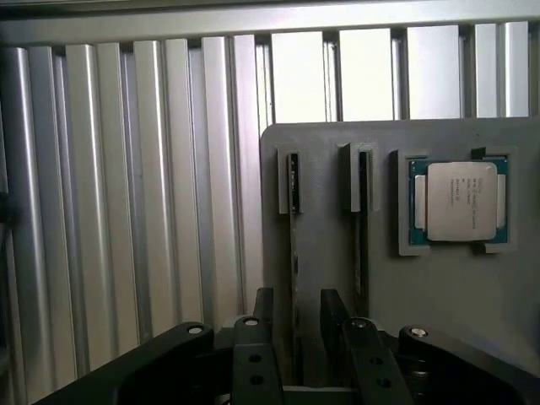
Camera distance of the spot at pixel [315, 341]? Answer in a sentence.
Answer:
The camera is separated from the spot at pixel [315, 341] by 19.3 centimeters.
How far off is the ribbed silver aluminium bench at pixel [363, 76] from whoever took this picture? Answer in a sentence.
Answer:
The photo places the ribbed silver aluminium bench at pixel [363, 76] at a depth of 19.6 centimeters.
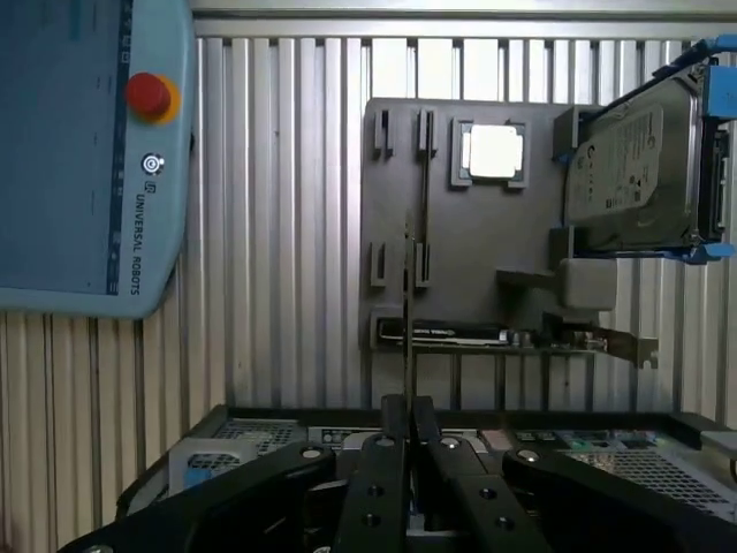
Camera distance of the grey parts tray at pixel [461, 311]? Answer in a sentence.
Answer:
The camera is separated from the grey parts tray at pixel [461, 311] by 38.9 centimeters.
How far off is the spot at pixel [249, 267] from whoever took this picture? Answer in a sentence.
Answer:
The photo places the spot at pixel [249, 267] at a depth of 39.7 centimeters.
